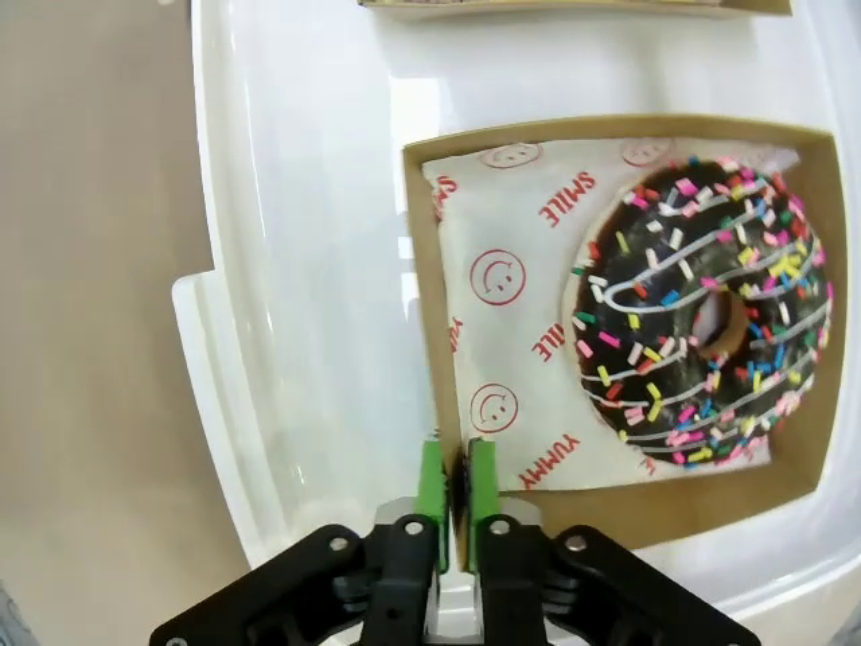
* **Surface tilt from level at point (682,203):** 25°
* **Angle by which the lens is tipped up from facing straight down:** 11°
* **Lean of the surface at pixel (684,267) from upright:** 85°
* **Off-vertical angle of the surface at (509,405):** 86°
